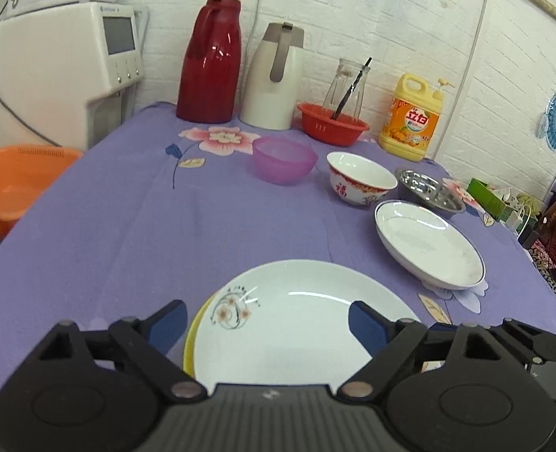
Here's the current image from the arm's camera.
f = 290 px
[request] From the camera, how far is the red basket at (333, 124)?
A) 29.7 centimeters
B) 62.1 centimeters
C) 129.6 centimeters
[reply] B
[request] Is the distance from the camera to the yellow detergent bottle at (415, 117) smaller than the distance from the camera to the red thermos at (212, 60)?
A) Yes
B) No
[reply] B
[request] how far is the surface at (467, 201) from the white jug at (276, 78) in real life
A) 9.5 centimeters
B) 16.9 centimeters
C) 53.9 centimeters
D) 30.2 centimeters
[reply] C
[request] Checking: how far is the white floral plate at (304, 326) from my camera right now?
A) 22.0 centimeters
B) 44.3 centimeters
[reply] A
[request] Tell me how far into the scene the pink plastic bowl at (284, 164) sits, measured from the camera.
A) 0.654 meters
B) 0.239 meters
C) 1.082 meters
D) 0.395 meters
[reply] D
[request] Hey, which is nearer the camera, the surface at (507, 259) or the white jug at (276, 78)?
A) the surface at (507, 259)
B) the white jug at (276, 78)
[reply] A
